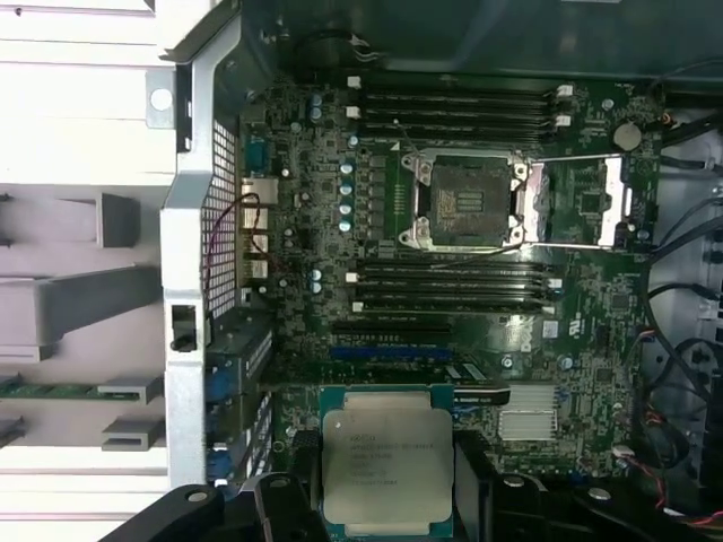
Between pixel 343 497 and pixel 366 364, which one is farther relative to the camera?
pixel 366 364

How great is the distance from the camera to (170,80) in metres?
0.189

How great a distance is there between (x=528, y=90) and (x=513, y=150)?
44 mm

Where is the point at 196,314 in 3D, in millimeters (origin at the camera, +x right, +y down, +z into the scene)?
(-69, 16, 185)

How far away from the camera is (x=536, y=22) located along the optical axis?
0.246 meters

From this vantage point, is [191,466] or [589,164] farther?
[589,164]

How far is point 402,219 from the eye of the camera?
334mm

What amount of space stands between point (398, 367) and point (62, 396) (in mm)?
252

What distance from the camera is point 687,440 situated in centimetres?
34.5

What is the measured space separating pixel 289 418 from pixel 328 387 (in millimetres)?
222

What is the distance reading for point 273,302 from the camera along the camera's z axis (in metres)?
0.339

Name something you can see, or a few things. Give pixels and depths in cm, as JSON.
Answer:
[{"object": "motherboard", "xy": [305, 225], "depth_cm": 33.4}, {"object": "cpu", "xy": [386, 468], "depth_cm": 14.2}, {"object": "socket", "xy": [467, 201], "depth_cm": 33.1}]

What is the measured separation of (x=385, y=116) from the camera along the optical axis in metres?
0.325

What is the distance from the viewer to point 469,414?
350 mm

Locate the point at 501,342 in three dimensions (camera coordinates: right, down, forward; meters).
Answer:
(0.108, 0.051, 0.346)

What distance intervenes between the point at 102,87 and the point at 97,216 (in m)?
0.107

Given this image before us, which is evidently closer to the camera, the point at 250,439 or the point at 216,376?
the point at 216,376

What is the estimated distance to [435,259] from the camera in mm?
337
